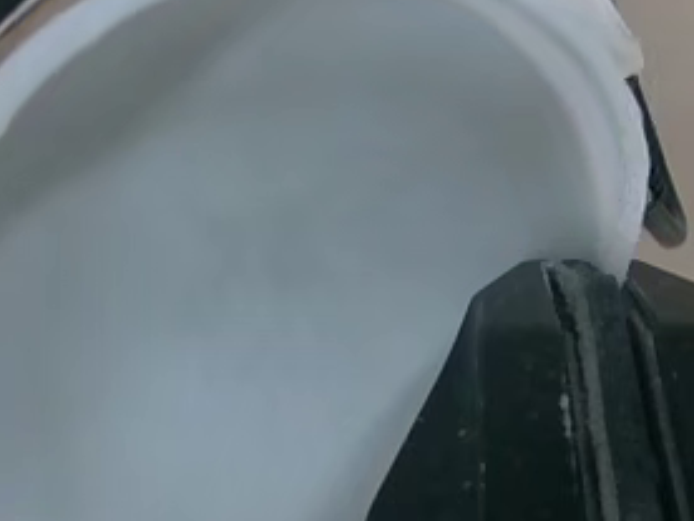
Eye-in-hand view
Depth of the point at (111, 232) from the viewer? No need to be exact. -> about 10cm
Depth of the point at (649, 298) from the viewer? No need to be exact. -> about 8cm
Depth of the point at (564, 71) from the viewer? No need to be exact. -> about 9cm
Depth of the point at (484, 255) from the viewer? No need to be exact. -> about 10cm
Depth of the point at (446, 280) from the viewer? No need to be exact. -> about 10cm
